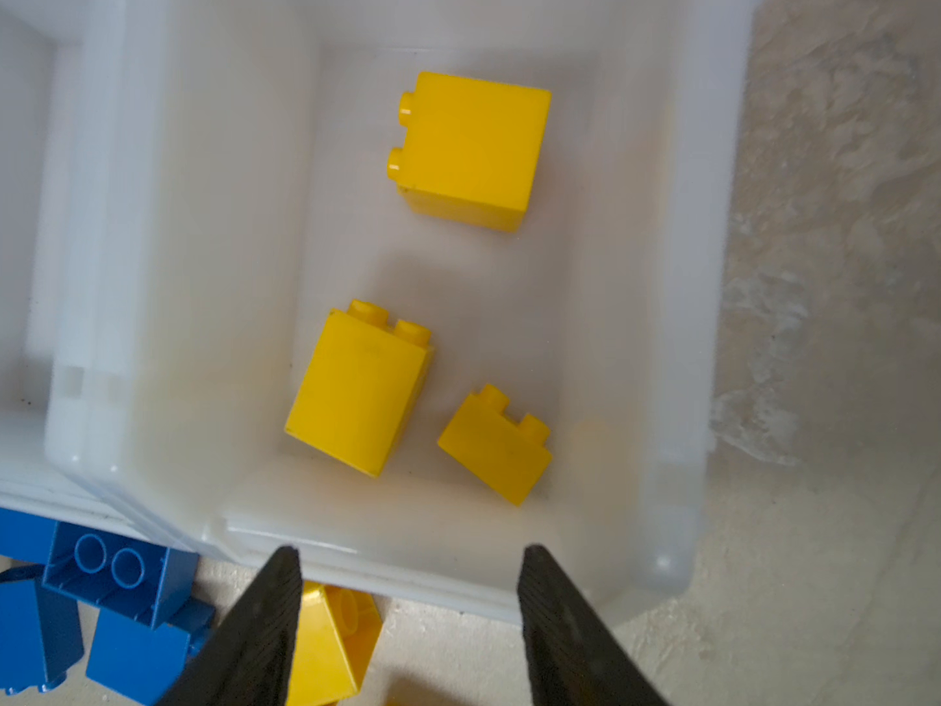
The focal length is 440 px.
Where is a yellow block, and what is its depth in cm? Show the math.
Position in the image: (464, 163)
Endpoints: (406, 135), (536, 163)
Size in pixels = sqrt((536 - 406)^2 + (163 - 135)^2) = 133 px
Real size ≈ 3.8 cm
Depth = focal length * real size / size in pixels = 440 * 3.8 / 133 = 12.6 cm
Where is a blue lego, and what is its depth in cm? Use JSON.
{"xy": [30, 643], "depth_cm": 17.6}
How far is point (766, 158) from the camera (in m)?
0.143
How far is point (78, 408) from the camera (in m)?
0.095
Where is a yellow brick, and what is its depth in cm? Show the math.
Position in the image: (368, 364)
Endpoints: (330, 455), (387, 324)
Size in pixels = sqrt((387 - 330)^2 + (455 - 324)^2) = 143 px
Real size ≈ 4.0 cm
Depth = focal length * real size / size in pixels = 440 * 4.0 / 143 = 12.3 cm
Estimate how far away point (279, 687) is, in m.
0.081
